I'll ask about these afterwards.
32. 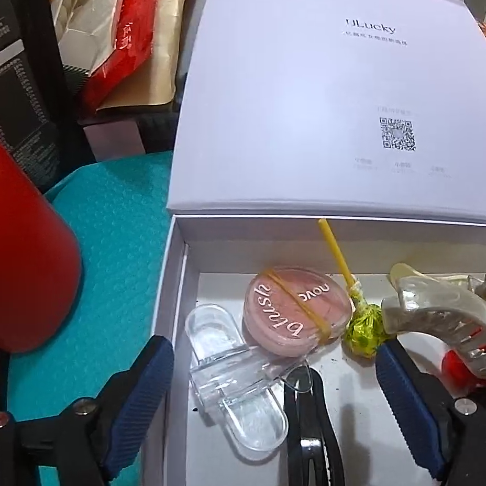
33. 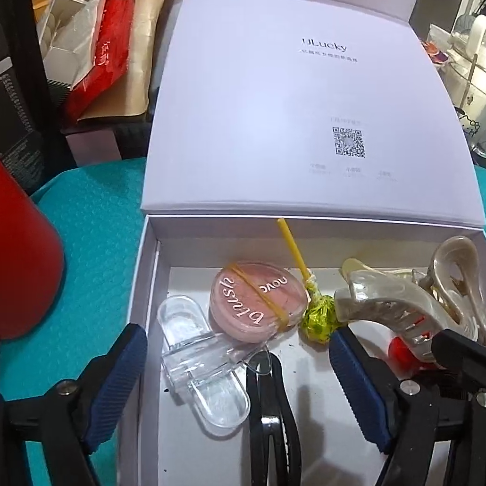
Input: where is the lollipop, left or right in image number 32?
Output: right
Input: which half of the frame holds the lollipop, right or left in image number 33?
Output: right
